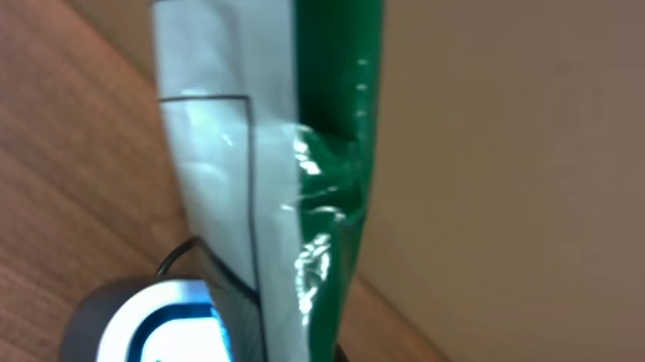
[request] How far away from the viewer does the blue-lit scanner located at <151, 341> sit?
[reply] The depth is 13.7 centimeters.
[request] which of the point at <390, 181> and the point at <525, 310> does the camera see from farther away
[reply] My answer is the point at <525, 310>.
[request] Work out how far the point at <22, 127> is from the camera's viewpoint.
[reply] About 20.0 centimeters.
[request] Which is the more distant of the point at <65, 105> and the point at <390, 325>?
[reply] The point at <390, 325> is farther.
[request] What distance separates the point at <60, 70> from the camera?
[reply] Somewhere near 22.2 centimeters.
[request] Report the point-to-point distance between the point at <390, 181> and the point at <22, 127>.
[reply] Somewhere around 21.5 centimeters.
